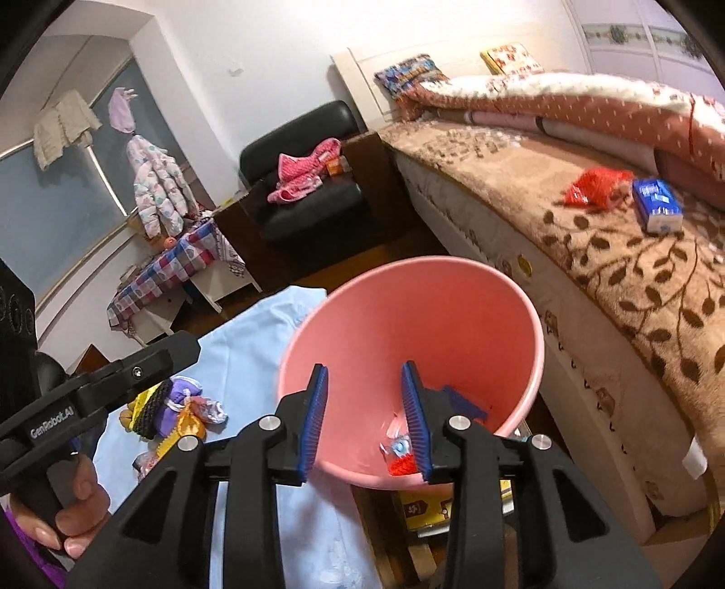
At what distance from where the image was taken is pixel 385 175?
47.35 inches

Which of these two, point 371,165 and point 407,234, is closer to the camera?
point 371,165

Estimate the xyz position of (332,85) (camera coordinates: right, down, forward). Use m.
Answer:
(-0.213, -1.435, 1.466)

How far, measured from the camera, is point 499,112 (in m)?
0.610

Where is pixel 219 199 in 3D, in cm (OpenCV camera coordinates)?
(-106.2, -73.4, 176.5)

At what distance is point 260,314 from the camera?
375 mm

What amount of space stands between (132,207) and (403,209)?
93.81 inches

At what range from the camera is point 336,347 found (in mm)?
299

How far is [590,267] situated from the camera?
0.227 m

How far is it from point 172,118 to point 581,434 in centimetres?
250.5

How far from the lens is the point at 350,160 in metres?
1.150

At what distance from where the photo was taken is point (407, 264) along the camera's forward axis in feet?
0.963

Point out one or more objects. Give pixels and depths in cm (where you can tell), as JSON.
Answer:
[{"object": "pink bin", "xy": [408, 308], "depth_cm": 31.4}, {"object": "crumpled wrapper", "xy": [401, 446]}, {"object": "yellow box", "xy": [426, 508], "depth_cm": 28.9}]

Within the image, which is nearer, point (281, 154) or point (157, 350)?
point (157, 350)

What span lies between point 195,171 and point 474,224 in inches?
76.79

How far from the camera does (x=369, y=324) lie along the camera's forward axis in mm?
316

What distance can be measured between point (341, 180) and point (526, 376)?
4.501ft

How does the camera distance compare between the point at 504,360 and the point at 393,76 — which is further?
the point at 393,76
